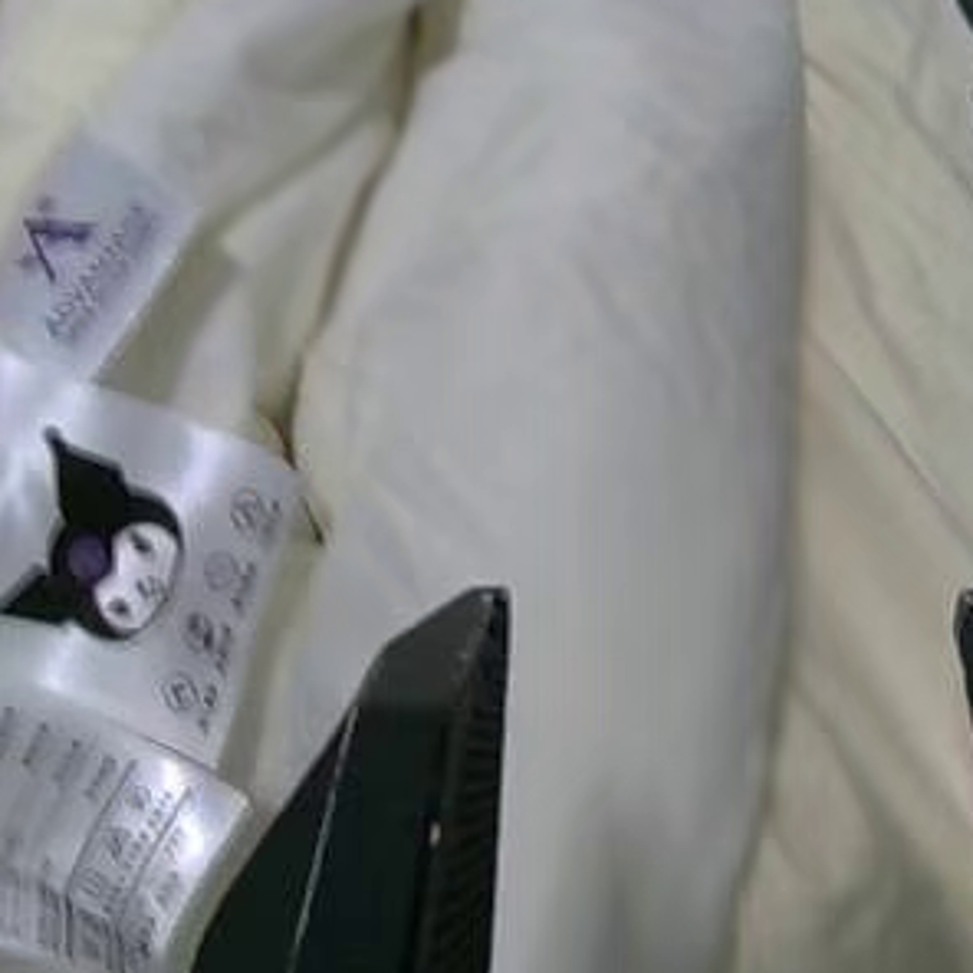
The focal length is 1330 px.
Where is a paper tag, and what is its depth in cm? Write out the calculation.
Position in the image: (93, 537)
Edge pixels: (39, 680), (150, 406)
Size in pixels = sqrt((150 - 39)^2 + (680 - 406)^2) = 296 px
Physical size ≈ 5.6 cm
Distance from the camera = focal length * physical size / size in pixels = 1330 * 5.6 / 296 = 25.2 cm
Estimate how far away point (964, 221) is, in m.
0.402
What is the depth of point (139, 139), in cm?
27.3
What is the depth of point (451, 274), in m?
0.267
